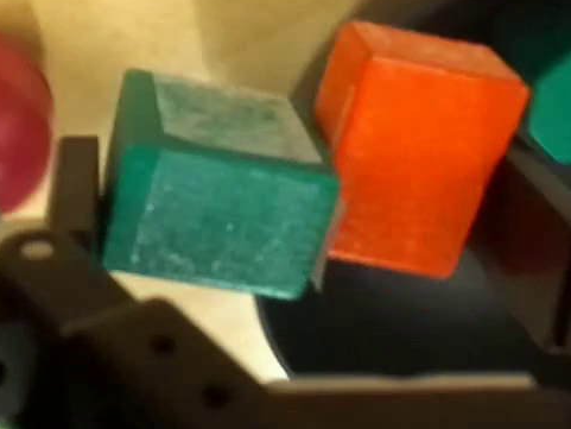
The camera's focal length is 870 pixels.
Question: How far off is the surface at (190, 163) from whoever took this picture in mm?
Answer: 141 mm

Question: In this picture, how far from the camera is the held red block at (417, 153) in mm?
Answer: 155 mm

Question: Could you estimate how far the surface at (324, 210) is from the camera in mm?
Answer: 147 mm

